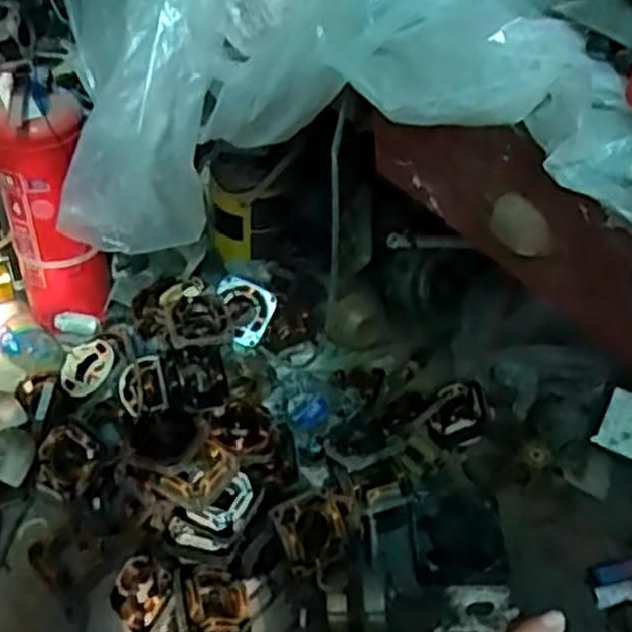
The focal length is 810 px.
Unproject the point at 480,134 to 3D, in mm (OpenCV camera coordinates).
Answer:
(102, -113, 497)

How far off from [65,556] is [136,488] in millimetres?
134

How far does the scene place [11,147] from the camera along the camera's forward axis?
1.014 metres

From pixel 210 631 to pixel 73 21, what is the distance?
671 mm

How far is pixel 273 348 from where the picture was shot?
113.8 centimetres

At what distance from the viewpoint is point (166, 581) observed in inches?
35.73

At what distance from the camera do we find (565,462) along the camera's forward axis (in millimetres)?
1083

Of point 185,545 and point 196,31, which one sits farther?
point 185,545

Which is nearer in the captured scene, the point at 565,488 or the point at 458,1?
the point at 458,1

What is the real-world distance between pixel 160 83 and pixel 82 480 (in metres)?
0.529

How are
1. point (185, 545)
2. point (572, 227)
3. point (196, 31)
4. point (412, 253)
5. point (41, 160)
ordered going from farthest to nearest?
point (412, 253) → point (41, 160) → point (185, 545) → point (196, 31) → point (572, 227)

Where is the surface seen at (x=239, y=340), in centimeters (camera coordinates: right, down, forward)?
(-10.6, 3.4, 111.1)

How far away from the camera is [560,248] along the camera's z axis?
501 millimetres

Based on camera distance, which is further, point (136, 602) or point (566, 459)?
point (566, 459)

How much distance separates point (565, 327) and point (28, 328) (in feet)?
2.502

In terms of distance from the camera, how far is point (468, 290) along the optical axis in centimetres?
120.2

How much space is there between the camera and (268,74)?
0.585m

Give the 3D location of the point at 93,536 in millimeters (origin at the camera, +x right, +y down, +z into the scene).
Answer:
(-268, 265, 978)

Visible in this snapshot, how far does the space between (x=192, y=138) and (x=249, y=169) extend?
545mm

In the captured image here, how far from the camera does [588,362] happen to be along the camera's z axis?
1.105m

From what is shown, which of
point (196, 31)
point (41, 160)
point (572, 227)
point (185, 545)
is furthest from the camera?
point (41, 160)

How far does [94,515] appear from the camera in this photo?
3.220 ft

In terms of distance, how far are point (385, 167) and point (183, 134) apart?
0.187m
